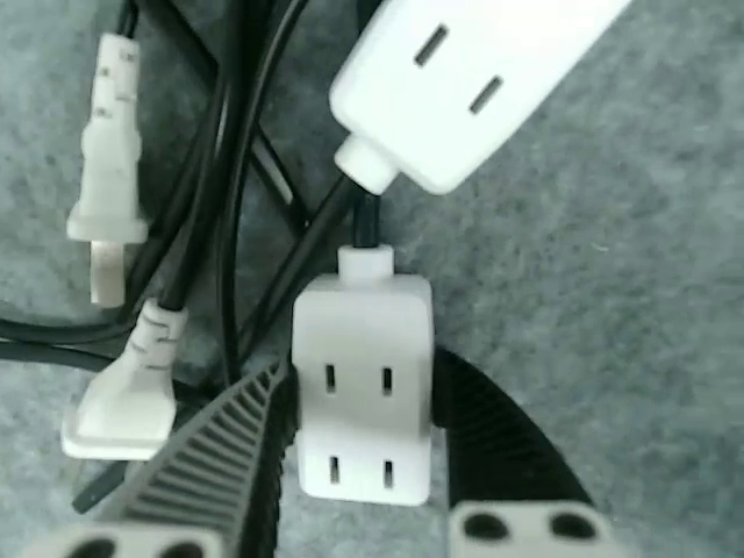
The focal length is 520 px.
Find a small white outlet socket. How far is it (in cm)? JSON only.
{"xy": [359, 349], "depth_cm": 10.3}
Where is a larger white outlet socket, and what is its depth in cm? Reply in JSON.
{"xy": [464, 83], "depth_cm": 8.5}
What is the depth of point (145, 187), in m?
0.124
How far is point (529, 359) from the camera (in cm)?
12.4
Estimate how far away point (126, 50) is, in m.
0.102
